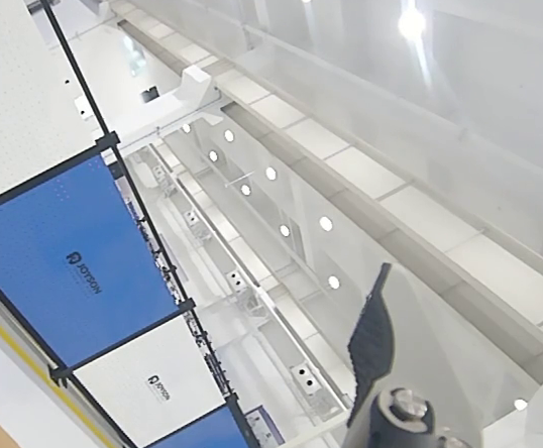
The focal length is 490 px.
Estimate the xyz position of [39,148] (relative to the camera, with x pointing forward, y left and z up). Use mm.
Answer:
(2340, 1183, 405)

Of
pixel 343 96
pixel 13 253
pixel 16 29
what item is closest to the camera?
pixel 16 29

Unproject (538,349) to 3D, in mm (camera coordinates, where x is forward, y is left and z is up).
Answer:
(9301, -4455, -2159)

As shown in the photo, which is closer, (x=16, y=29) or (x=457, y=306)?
(x=16, y=29)

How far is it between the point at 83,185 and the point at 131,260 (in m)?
0.671

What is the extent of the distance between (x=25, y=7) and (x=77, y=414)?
2.832 m

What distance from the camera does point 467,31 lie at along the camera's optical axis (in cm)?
963.0

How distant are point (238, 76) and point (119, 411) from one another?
41.446 feet

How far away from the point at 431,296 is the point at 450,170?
260.7 cm

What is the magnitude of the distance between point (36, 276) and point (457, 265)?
8548mm

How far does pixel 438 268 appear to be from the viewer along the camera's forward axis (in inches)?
414.05

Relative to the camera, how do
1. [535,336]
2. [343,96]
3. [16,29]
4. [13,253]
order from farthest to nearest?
[343,96]
[535,336]
[13,253]
[16,29]

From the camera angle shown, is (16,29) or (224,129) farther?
(224,129)

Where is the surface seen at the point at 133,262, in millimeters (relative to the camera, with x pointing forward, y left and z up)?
(3057, 875, -251)

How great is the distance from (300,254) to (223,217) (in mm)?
2398

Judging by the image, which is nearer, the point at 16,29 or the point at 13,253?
the point at 16,29

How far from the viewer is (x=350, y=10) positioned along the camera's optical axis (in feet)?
37.583

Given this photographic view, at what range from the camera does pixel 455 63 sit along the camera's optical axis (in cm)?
1013.4

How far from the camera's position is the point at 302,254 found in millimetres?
13937

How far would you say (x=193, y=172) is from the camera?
15160 mm

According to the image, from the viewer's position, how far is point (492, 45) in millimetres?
9404

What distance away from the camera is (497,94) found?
9759 mm

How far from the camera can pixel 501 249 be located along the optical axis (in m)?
10.004
